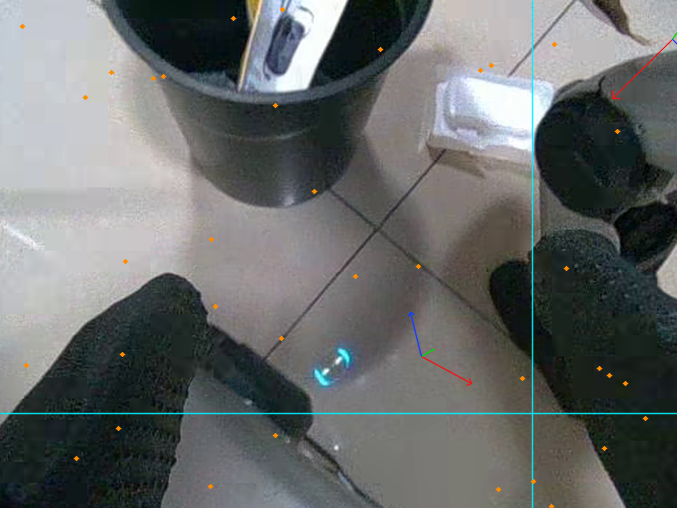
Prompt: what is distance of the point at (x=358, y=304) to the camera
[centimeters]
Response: 59.9 centimetres

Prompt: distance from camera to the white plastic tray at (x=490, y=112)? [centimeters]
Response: 66.7 centimetres

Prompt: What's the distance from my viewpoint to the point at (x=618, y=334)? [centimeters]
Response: 7.5 centimetres

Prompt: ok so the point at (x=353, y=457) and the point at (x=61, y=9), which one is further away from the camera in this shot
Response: the point at (x=61, y=9)

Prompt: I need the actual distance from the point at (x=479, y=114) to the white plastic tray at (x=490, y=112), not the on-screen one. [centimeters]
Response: 1.5 centimetres

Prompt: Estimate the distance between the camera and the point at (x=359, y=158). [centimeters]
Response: 64.4 centimetres

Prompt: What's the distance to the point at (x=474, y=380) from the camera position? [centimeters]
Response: 58.9 centimetres

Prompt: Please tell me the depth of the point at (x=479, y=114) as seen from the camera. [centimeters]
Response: 66.3 centimetres

